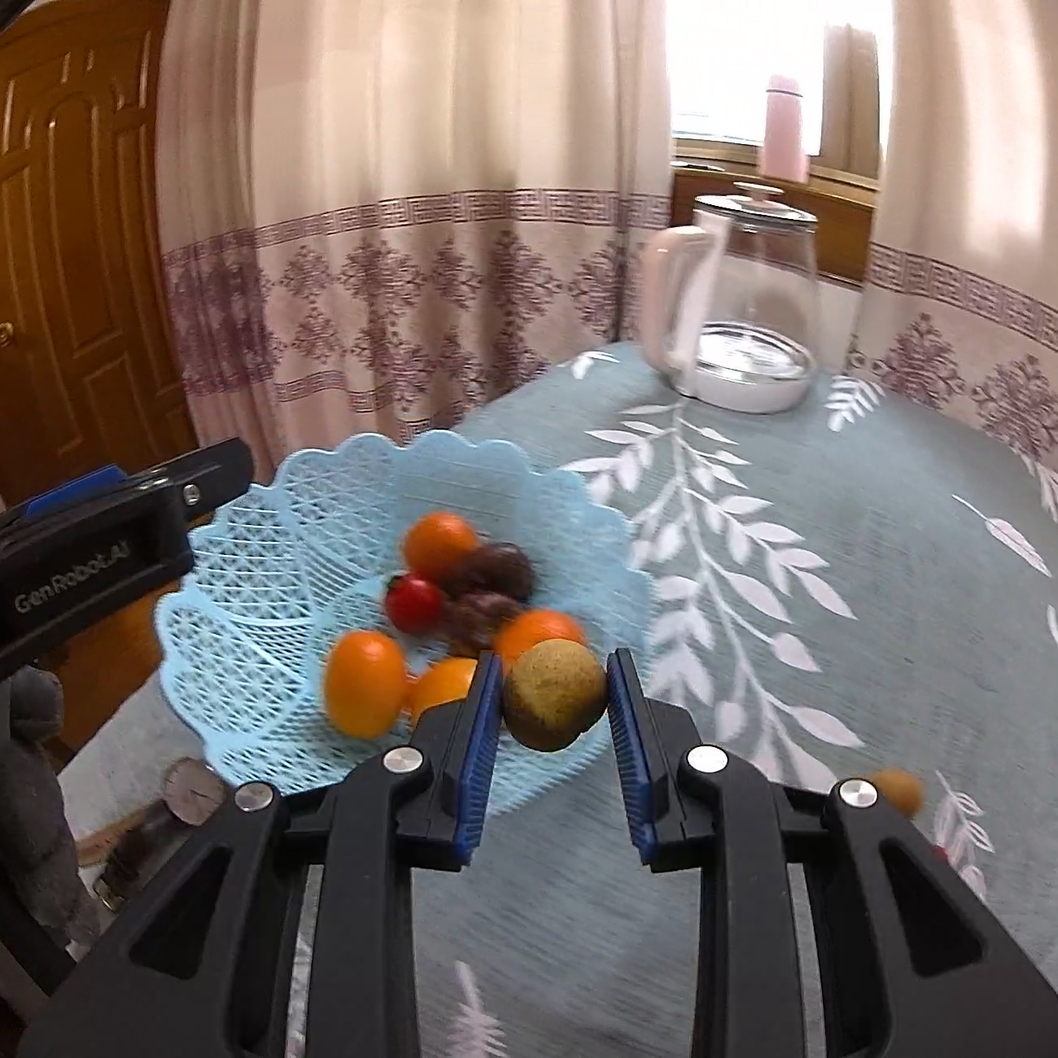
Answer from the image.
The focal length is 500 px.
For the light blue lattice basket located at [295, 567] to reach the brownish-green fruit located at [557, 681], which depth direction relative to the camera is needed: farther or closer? closer
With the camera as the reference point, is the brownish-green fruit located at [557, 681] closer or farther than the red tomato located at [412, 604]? closer
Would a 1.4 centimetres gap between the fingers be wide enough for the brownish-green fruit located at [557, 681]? nope
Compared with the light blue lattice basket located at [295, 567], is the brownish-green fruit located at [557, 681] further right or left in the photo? right
